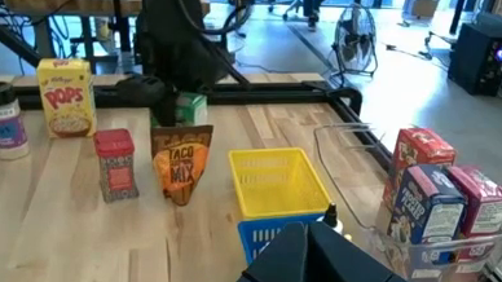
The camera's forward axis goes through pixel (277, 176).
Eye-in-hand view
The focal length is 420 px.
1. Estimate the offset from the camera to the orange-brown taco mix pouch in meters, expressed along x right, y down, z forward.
(-0.123, -0.015, 0.560)
